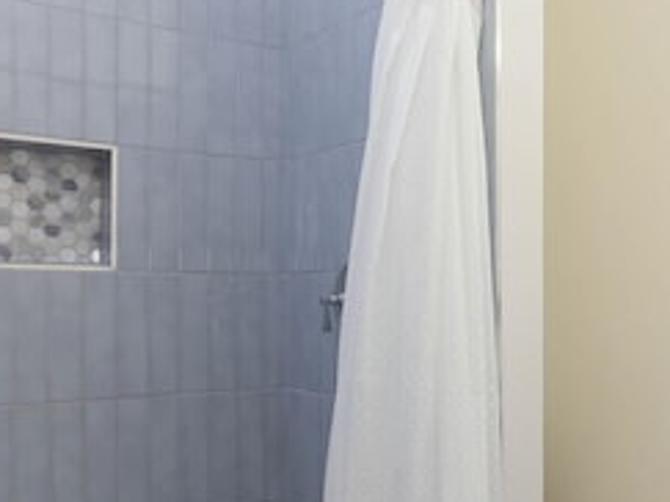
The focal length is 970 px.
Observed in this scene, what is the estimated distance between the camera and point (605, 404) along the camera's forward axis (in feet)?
9.17

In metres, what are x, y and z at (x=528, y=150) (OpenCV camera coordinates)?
(0.40, -0.21, 1.98)

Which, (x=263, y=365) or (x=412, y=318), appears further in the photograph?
(x=263, y=365)

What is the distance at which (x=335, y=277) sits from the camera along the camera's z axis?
255 centimetres

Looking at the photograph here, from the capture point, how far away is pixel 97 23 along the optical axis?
2.59m

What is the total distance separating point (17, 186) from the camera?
99.9 inches

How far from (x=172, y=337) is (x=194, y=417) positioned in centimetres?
22

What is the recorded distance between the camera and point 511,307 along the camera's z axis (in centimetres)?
195

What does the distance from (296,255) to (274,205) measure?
0.54 feet

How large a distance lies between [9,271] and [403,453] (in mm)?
1119

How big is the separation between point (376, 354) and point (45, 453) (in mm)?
996

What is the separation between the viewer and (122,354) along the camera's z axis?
8.49 feet

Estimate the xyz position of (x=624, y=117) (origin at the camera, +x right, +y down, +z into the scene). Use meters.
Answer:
(0.84, -0.39, 2.75)

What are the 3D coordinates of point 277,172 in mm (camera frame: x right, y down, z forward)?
(-148, -217, 2813)

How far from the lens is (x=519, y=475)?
194 cm

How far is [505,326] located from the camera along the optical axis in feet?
6.37

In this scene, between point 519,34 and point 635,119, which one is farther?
point 635,119

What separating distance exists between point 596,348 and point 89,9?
5.38ft

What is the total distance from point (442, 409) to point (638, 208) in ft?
3.91

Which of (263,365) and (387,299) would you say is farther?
(263,365)

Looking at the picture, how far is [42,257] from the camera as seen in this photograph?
256 cm
